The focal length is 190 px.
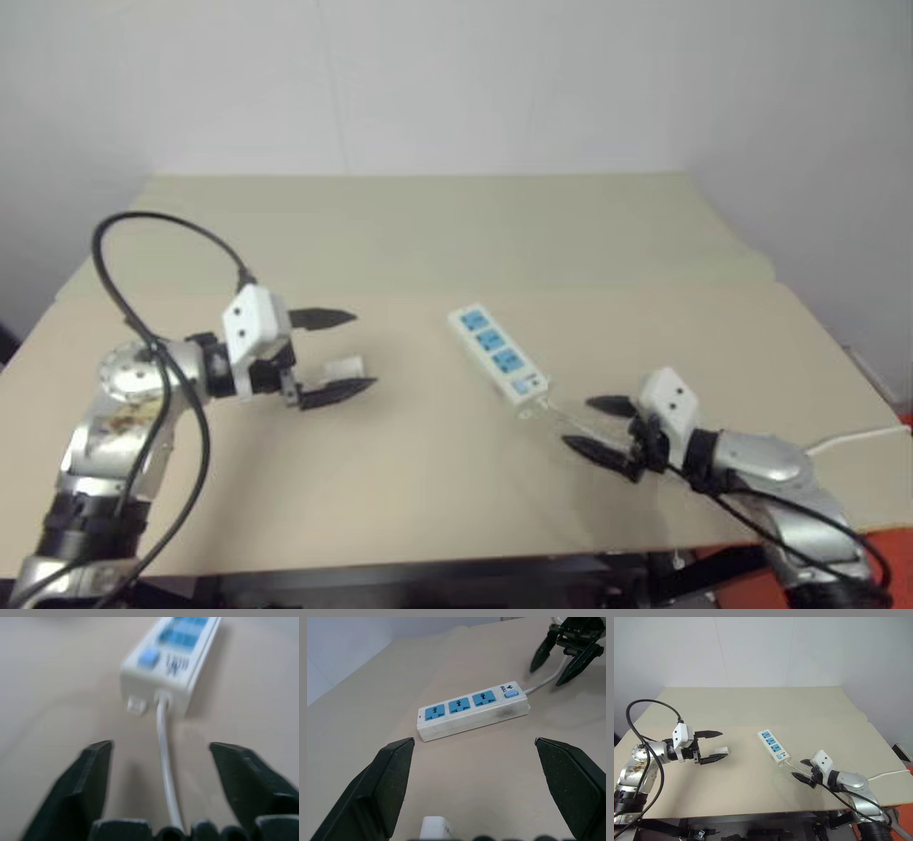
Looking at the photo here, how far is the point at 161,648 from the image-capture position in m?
0.164

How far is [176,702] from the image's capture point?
152 millimetres

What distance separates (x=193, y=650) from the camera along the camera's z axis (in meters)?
0.166

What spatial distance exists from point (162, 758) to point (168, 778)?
0.050 feet

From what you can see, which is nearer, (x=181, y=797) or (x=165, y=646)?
(x=181, y=797)

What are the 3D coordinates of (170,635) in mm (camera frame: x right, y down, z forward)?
(22, -89, 176)

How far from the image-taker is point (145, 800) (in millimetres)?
118

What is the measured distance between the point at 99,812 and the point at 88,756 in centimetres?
2.3

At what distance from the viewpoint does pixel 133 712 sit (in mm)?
163

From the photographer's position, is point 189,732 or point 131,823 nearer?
point 131,823

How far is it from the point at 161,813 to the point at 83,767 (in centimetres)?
6.8

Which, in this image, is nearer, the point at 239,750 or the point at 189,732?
the point at 239,750

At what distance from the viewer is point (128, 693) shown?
164 mm

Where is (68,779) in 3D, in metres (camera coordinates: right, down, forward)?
(-0.028, 0.018, 0.064)

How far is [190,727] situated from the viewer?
0.159m

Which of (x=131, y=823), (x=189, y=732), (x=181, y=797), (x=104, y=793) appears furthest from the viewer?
(x=189, y=732)

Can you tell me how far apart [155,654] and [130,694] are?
0.040 meters

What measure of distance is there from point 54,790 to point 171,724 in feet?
0.373

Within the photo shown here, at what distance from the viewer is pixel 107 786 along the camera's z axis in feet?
0.283

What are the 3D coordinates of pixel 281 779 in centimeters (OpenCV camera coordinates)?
(4.8, 1.8, 6.5)

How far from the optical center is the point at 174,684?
14.1 centimetres

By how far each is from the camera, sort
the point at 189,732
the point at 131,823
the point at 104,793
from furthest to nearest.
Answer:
the point at 189,732 → the point at 104,793 → the point at 131,823

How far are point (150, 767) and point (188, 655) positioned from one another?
0.103 meters
